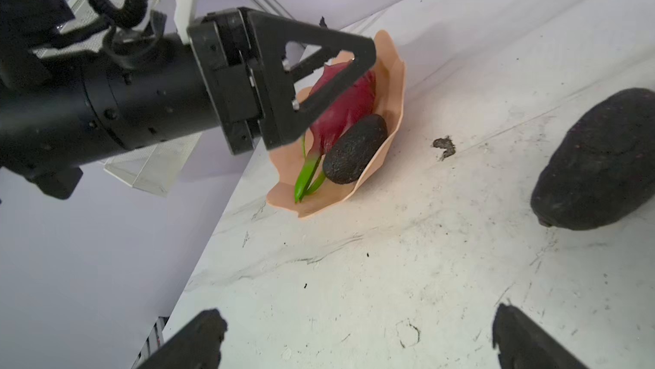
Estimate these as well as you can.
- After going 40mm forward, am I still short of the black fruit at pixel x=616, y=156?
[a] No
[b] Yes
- b
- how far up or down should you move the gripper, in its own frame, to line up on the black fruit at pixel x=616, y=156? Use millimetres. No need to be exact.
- up 17mm
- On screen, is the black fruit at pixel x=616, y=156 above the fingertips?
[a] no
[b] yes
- b
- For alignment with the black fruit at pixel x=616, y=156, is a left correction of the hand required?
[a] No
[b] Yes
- a
